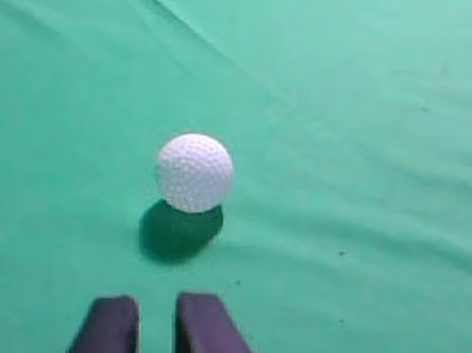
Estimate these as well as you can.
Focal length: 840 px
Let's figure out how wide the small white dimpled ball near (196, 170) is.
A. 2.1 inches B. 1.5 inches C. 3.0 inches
B
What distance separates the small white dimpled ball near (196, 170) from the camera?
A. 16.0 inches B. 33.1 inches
A
